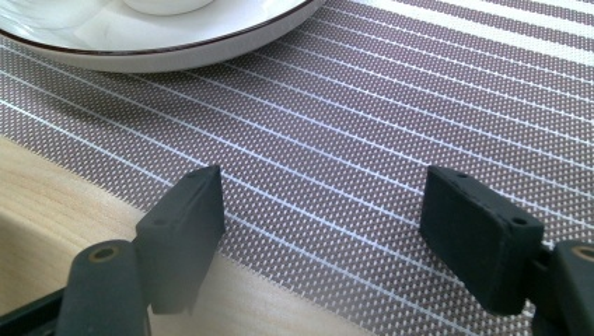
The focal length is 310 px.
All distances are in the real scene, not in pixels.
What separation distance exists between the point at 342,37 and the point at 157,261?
0.452ft

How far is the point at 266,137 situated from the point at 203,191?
0.052 metres

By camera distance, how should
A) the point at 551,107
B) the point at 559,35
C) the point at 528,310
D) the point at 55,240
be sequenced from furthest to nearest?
the point at 559,35, the point at 551,107, the point at 55,240, the point at 528,310

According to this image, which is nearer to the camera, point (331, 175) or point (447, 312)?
point (447, 312)

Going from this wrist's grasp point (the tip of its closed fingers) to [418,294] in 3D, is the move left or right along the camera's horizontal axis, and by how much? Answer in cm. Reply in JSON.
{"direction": "right", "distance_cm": 2.9}

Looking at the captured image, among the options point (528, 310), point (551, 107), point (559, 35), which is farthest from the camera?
point (559, 35)

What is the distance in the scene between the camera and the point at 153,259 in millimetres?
62

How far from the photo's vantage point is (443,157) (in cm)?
12.0

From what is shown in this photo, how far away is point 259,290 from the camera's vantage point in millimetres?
96

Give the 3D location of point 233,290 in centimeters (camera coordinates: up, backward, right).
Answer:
(-3.9, -9.6, -2.0)

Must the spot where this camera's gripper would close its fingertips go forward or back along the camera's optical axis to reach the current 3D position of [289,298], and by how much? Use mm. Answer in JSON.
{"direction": "back", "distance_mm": 18}

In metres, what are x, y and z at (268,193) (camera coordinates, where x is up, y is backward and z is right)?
(-0.010, -0.112, -0.010)

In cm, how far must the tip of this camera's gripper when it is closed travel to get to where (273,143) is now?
2.7

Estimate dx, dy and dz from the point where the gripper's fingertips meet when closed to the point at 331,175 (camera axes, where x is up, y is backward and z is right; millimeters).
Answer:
(3, -3, 4)

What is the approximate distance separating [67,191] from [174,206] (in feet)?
0.241

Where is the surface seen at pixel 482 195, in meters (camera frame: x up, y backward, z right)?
(-0.007, -0.072, 0.044)

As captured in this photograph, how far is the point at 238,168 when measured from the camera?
118mm

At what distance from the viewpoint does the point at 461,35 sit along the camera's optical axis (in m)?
0.157

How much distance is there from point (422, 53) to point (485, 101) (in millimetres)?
38

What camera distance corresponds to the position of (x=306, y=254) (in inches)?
3.99

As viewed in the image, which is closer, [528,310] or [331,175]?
[528,310]

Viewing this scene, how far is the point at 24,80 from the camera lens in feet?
0.466

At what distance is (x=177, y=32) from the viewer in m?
0.147

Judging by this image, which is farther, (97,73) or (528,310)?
(97,73)

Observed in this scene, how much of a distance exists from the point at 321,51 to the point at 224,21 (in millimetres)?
51

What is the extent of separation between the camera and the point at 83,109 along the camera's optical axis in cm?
13.3
